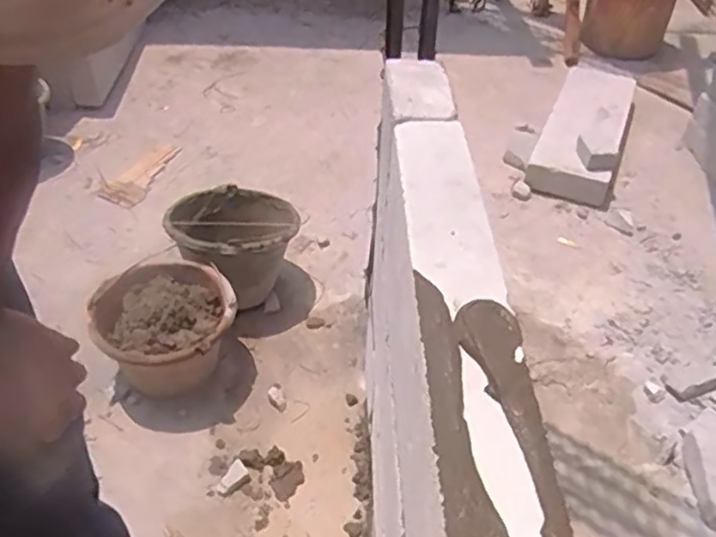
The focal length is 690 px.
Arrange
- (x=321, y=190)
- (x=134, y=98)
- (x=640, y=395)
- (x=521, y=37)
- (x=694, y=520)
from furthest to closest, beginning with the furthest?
(x=521, y=37) > (x=134, y=98) > (x=321, y=190) > (x=640, y=395) > (x=694, y=520)

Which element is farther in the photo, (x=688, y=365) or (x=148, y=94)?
(x=148, y=94)

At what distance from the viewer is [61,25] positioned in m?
0.318

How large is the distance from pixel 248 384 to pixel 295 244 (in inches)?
14.67

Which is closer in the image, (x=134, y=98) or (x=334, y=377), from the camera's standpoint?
(x=334, y=377)

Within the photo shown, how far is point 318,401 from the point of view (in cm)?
120.9

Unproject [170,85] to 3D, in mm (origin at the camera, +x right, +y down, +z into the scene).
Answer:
(-542, -530, 1994)

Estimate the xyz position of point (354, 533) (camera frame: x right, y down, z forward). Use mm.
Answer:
(-6, 397, 1035)

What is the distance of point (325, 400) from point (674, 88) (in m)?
1.480

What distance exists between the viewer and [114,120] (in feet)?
5.916

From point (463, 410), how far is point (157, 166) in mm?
1412

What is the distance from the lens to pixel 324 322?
1340mm

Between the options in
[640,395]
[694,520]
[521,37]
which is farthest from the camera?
[521,37]

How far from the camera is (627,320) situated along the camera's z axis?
137.2 centimetres

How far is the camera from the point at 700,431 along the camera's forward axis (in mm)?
1164

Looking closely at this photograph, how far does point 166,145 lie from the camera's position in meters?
1.771

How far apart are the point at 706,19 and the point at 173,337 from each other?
2238 mm

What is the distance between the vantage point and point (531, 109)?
1922 mm

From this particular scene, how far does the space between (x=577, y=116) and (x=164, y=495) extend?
1.380 meters

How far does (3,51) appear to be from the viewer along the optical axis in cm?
31.9

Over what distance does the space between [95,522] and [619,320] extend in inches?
40.03

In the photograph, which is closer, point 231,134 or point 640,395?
point 640,395

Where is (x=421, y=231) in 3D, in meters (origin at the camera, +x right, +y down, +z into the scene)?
(0.054, -0.031, 0.578)
